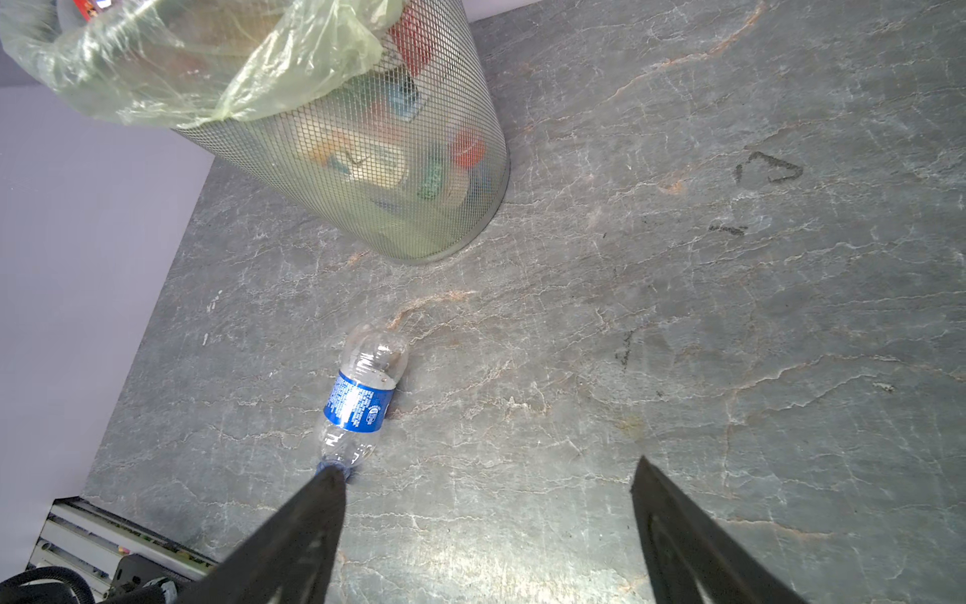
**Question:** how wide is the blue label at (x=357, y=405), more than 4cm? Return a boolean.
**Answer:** true

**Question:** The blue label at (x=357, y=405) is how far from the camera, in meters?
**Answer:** It's 0.316m away.

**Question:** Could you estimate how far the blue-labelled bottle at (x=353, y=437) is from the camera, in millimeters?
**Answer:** That's 343mm.

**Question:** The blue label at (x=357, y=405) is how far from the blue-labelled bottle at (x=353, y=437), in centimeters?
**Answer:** approx 4.8cm

